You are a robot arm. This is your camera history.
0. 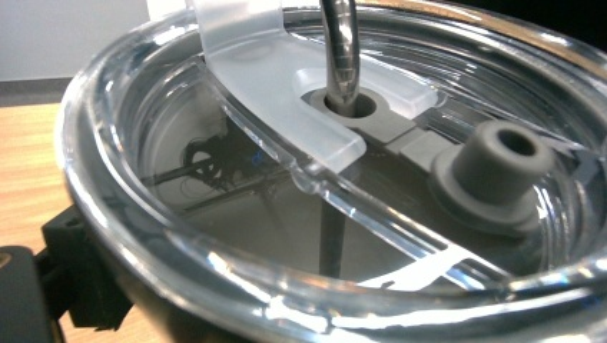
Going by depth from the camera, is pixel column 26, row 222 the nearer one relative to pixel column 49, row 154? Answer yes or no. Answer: yes
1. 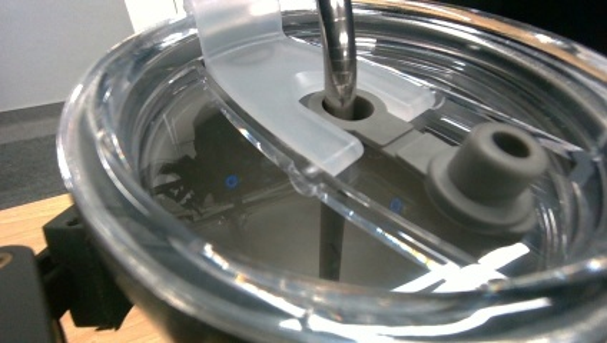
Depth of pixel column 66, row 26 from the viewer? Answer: 51.1 inches
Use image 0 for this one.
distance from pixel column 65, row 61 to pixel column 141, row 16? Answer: 16.4 inches
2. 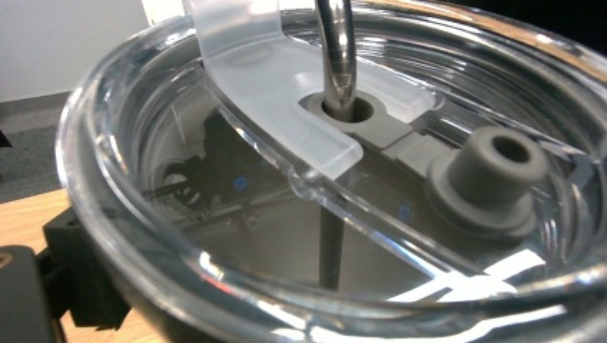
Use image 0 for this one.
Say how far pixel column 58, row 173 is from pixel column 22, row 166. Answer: 1.5 inches
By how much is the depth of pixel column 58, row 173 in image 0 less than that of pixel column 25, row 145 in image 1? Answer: 39.3 inches
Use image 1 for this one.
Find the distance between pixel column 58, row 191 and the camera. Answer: 45.2 inches
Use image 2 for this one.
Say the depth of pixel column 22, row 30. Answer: 49.9 inches
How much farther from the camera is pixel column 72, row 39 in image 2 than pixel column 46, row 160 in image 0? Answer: 40.2 inches
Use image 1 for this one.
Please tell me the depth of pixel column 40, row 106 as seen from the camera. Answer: 57.9 inches
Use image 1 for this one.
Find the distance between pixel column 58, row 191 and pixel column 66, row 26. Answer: 27.8 inches
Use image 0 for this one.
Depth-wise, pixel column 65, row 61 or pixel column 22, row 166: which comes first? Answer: pixel column 22, row 166
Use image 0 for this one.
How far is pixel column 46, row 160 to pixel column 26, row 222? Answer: 3.3 inches
